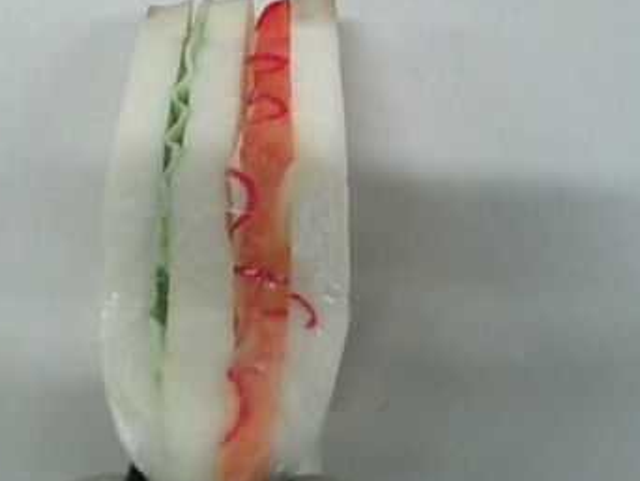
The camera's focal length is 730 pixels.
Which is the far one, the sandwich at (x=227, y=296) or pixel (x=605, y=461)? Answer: Pixel (x=605, y=461).
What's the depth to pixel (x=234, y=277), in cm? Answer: 13.5 centimetres.
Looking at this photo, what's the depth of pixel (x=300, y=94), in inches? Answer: 6.2 inches.
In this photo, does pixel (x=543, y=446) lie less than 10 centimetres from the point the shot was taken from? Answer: No.
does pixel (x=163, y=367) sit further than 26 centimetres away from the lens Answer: No.
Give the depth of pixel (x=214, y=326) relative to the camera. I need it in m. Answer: 0.131 metres.
